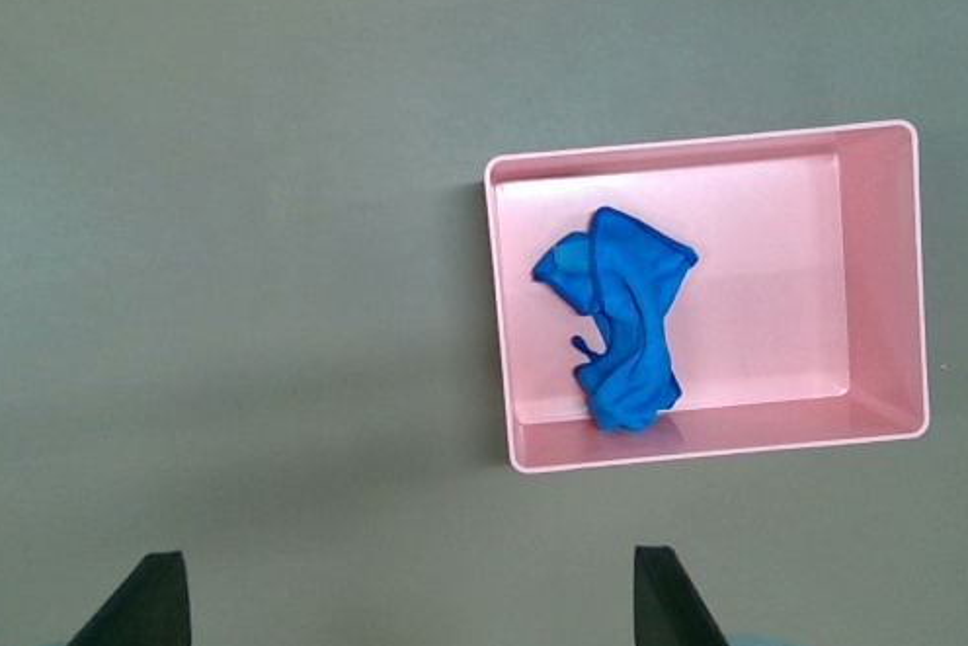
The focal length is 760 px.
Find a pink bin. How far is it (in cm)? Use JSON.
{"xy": [797, 319], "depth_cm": 66.1}
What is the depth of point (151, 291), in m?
0.670
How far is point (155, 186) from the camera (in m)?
0.662
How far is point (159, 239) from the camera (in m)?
0.666
